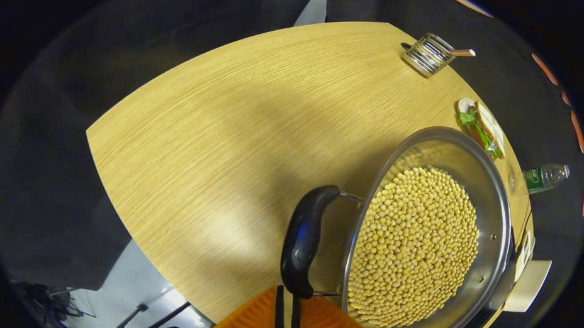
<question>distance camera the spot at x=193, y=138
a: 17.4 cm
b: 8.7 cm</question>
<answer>a</answer>
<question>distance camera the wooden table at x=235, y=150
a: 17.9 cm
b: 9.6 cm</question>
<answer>a</answer>
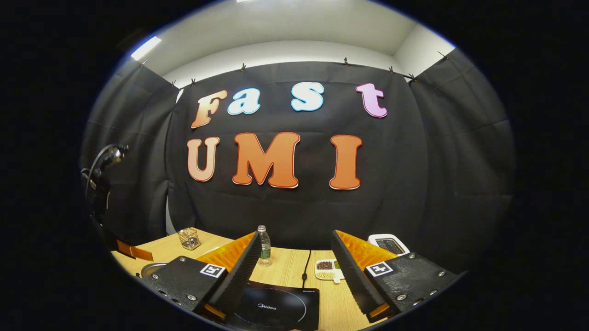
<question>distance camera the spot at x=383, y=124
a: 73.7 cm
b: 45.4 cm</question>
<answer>a</answer>
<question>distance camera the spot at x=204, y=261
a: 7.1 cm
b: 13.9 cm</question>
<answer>a</answer>
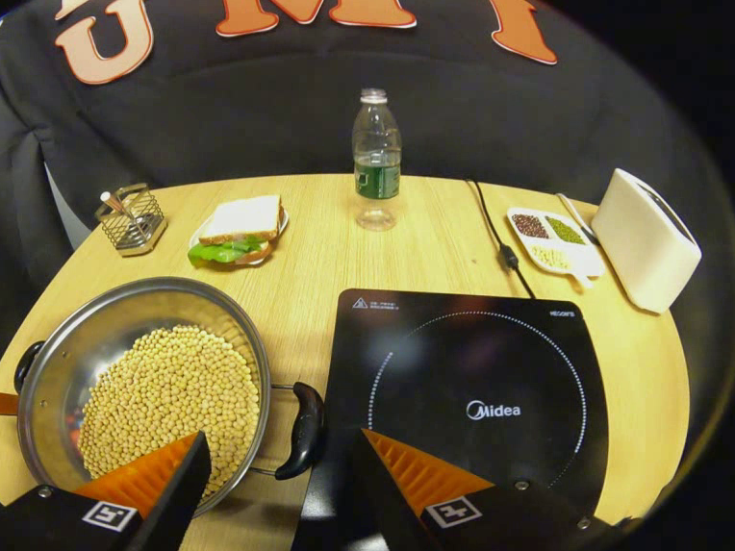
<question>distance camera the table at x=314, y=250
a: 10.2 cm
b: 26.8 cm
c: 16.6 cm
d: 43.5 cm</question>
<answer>d</answer>
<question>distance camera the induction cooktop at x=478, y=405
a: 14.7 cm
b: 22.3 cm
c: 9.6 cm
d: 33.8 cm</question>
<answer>b</answer>
